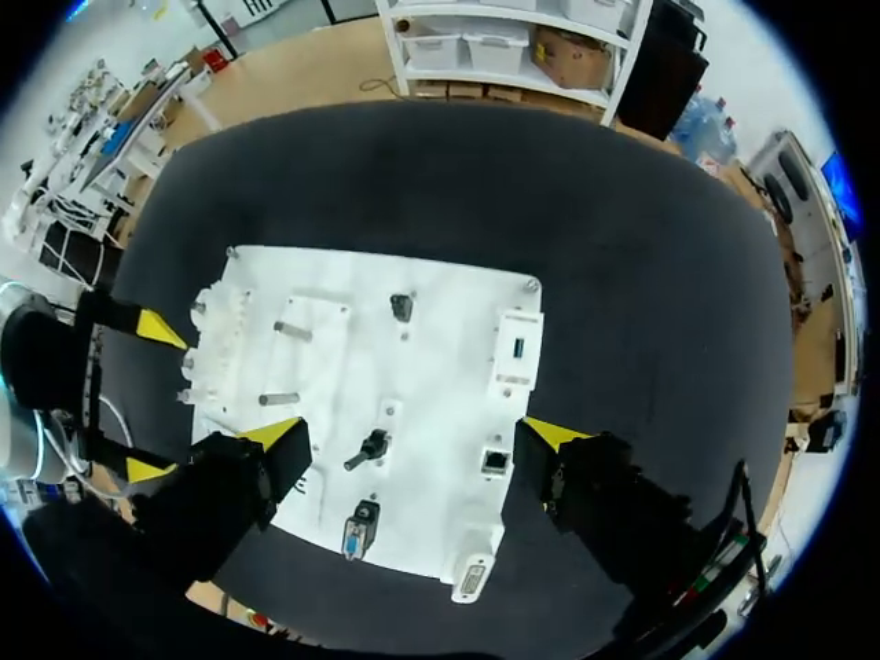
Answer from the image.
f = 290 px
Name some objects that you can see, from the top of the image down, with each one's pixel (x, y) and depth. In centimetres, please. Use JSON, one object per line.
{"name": "cardboard box", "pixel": [455, 90], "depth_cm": 112.1}
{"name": "cardboard box", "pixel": [498, 92], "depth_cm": 107.1}
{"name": "metal peg", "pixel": [283, 327], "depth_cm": 17.5}
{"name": "white plastic board", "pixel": [411, 381], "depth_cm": 20.1}
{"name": "metal peg", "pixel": [267, 399], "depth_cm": 16.4}

